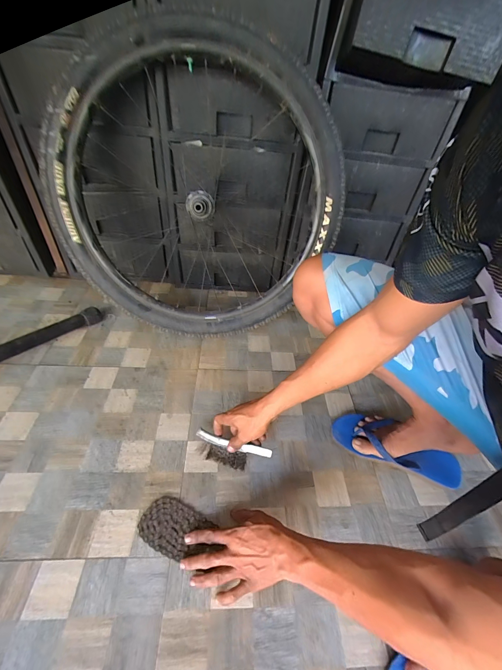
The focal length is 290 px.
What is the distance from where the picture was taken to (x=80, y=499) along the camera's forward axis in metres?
0.537

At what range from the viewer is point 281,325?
0.921 metres

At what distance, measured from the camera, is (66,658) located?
39.7 centimetres

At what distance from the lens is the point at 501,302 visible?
216 millimetres

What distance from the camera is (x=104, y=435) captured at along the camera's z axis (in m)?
0.627

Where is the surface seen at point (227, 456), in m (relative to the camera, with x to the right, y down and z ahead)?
(-0.045, 0.242, 0.579)

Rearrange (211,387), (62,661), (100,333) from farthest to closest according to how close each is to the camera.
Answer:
(100,333) → (211,387) → (62,661)

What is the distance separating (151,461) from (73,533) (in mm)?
159

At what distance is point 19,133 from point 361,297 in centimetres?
89.4

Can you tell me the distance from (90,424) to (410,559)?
2.037ft

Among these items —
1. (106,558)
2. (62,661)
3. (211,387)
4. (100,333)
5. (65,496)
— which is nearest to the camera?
(62,661)

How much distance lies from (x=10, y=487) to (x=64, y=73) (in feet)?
2.588

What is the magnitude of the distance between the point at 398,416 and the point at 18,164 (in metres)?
1.169

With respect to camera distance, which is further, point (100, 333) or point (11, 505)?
point (100, 333)

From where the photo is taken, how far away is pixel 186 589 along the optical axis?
0.458 meters

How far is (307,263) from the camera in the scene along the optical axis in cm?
54.8

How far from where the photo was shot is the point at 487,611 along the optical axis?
0.207 m

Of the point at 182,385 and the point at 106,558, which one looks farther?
the point at 182,385

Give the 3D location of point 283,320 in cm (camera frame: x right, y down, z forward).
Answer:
(10.6, -4.7, 93.1)

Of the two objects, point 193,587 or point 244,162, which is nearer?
point 193,587

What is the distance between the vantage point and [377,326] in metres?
0.401

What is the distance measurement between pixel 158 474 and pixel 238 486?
159 mm

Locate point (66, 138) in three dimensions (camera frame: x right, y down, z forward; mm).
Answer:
(-387, -415, 622)
